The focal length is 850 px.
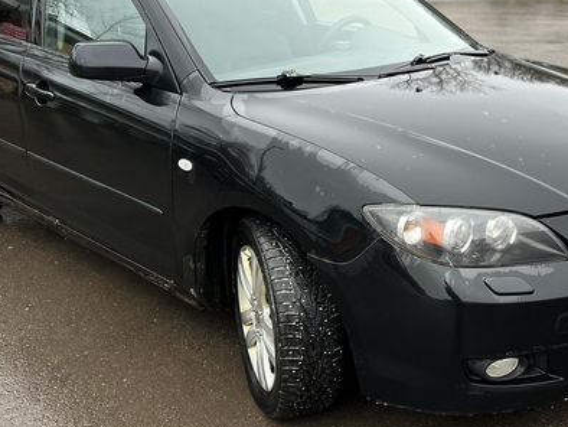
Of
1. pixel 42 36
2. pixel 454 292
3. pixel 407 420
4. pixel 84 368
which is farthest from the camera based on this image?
pixel 42 36

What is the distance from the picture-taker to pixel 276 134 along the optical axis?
9.61ft

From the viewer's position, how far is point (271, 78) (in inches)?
133

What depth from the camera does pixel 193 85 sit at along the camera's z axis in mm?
3312

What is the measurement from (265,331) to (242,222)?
0.39 metres

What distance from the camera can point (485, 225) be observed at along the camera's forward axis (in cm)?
251

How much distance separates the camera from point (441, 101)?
3144 millimetres

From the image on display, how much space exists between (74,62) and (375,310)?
156 cm

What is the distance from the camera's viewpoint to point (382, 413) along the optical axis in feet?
10.2

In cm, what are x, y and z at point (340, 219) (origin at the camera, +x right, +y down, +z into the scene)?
(18, 2, 265)

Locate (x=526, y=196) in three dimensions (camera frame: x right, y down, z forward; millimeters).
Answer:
(749, -50, 2559)

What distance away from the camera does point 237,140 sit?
119 inches

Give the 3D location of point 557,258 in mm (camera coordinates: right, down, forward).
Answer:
(824, 139, 2500)

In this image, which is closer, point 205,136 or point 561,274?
point 561,274

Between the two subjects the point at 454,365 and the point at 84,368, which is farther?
the point at 84,368

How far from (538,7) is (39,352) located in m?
15.7

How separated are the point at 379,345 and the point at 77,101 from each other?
6.27 feet

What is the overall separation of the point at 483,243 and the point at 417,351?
1.27ft

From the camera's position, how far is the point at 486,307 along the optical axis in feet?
8.05

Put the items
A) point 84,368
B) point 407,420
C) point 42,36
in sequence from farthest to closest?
point 42,36
point 84,368
point 407,420

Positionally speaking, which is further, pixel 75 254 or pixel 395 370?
pixel 75 254

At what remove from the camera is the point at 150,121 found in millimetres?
3412

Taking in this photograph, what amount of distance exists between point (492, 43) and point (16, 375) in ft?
32.9
